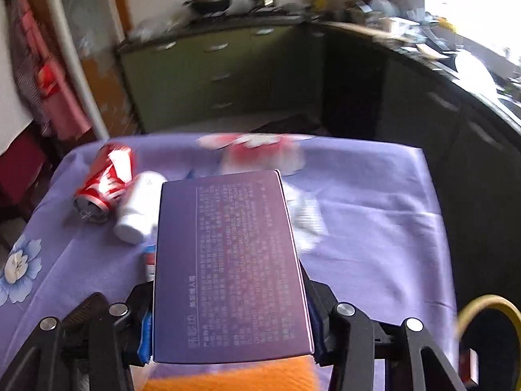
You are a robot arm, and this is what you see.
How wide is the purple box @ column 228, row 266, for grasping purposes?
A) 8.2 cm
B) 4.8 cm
B
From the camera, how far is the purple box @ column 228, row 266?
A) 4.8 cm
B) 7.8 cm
B
